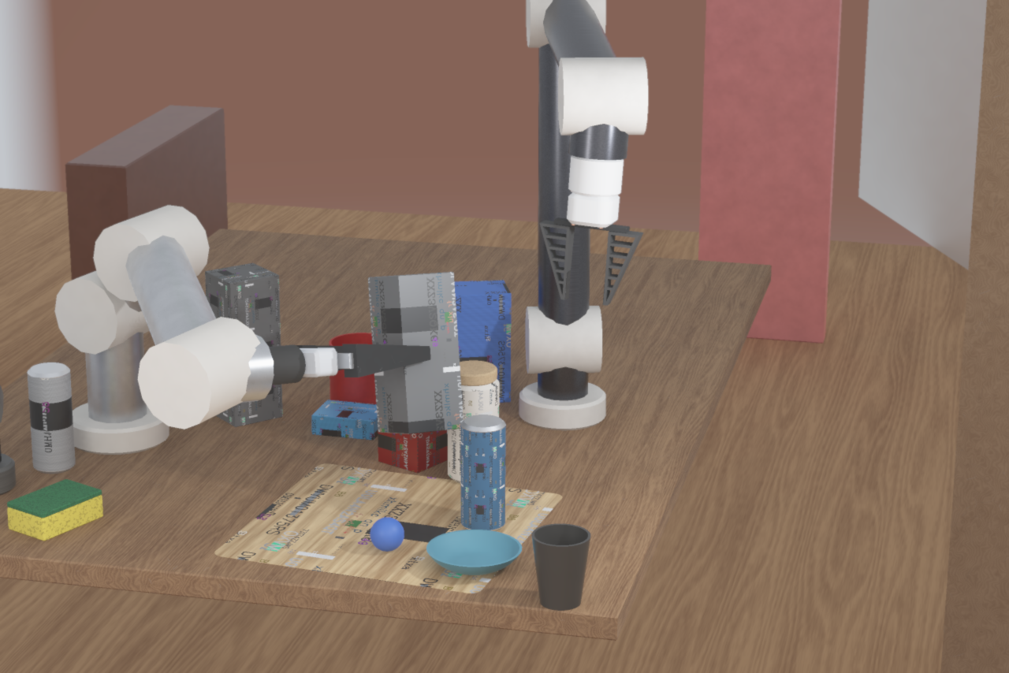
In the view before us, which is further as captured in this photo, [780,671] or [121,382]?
[780,671]

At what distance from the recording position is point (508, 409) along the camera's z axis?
314.8cm

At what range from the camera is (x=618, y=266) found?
2.707 meters

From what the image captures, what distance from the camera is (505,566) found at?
102.33 inches

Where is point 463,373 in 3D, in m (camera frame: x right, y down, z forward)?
(-0.051, 0.046, 2.833)

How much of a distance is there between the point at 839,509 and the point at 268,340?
228.9 cm

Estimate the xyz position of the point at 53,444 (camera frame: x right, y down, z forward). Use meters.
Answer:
(-0.568, 0.136, 2.892)

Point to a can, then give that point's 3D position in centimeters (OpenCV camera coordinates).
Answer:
(51, 418), at (-56.9, 10.3, 288.1)

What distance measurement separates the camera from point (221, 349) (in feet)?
8.395

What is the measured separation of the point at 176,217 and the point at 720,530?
2282 mm

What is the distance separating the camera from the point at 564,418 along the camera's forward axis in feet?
10.035

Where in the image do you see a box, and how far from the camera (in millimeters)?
(346,420), 3030 millimeters

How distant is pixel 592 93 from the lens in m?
2.637

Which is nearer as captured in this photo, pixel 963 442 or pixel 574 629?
pixel 574 629

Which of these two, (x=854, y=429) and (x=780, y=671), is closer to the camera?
(x=780, y=671)

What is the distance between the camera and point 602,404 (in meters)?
3.089

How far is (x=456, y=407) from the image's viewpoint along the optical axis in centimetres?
276.5

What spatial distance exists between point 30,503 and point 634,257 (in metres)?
1.442

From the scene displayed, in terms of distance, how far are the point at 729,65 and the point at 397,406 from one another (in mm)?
3451
